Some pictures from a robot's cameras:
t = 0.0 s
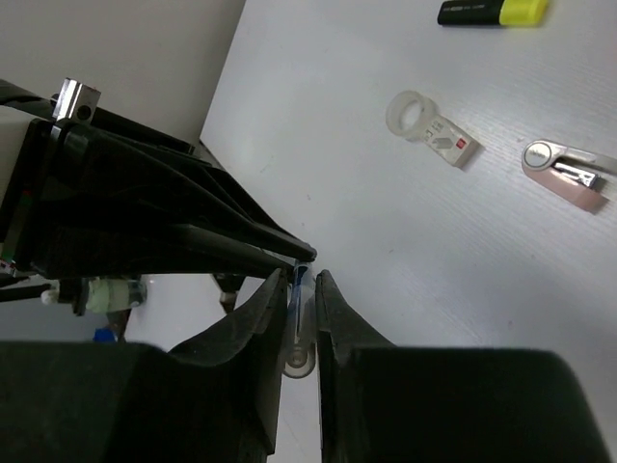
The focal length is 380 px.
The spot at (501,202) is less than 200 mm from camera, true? nope
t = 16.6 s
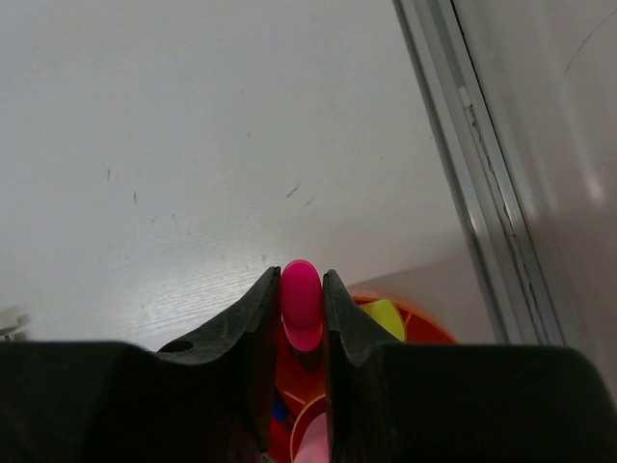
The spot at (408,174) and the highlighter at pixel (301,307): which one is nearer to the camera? highlighter at pixel (301,307)
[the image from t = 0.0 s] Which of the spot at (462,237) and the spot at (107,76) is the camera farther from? spot at (107,76)
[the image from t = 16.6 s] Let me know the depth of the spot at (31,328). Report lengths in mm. 355
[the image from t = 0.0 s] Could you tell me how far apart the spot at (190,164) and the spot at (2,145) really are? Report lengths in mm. 79
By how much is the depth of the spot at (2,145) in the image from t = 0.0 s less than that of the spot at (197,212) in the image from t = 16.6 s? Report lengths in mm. 201
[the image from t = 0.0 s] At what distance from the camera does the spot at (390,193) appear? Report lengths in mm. 446
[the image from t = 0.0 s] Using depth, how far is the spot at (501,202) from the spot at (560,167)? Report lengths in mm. 62
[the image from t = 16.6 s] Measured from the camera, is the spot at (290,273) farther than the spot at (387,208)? nope
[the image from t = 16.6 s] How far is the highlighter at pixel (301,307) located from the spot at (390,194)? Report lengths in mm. 189
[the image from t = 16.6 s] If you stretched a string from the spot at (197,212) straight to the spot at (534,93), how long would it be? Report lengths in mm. 285
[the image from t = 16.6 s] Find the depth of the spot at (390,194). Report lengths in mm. 304
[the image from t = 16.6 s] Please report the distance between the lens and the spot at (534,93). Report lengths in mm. 277
